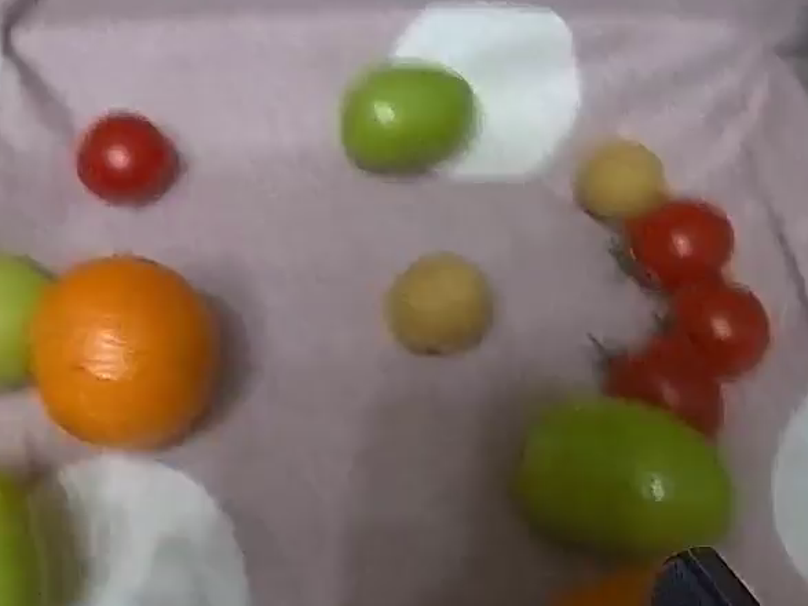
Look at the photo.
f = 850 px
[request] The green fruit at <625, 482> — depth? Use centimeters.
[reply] About 16.9 centimeters.
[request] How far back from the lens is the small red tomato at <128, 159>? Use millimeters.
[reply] About 250 millimeters.
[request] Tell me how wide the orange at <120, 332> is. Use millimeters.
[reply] About 45 millimeters.
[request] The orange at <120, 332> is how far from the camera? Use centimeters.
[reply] About 18.9 centimeters.
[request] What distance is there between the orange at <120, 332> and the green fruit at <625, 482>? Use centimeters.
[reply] About 11.6 centimeters.
